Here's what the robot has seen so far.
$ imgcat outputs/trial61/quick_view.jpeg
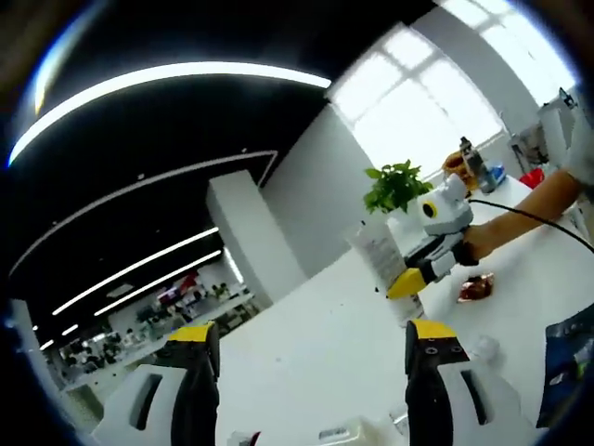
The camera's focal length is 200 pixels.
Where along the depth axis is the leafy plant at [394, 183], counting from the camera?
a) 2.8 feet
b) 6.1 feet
a
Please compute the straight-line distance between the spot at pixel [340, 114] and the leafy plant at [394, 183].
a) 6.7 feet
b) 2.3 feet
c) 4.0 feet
a
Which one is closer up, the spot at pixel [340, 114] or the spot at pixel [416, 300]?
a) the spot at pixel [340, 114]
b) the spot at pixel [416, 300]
b
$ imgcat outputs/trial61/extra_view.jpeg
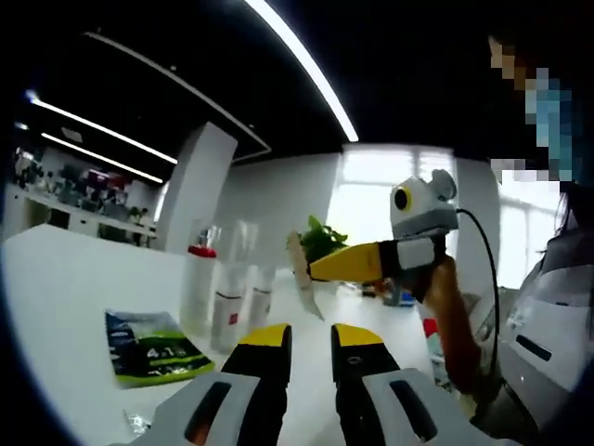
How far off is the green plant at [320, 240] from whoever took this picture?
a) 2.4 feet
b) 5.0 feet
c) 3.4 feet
c
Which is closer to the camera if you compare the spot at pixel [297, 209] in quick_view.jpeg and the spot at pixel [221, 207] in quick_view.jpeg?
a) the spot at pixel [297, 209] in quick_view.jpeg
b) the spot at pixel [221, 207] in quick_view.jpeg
b
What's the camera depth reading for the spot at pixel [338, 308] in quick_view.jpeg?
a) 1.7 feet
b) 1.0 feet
a
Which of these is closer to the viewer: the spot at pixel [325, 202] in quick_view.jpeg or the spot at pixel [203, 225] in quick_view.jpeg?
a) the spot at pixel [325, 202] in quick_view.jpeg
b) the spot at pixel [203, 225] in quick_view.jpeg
a
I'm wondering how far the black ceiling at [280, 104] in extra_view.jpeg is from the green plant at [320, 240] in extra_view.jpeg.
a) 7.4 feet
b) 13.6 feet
a
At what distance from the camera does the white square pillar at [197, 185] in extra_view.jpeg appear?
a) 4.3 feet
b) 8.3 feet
b
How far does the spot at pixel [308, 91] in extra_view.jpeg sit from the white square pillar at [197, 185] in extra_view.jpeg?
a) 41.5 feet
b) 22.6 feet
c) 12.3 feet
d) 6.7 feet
d
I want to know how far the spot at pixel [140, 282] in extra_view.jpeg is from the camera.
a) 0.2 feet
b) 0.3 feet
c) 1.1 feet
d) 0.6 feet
c
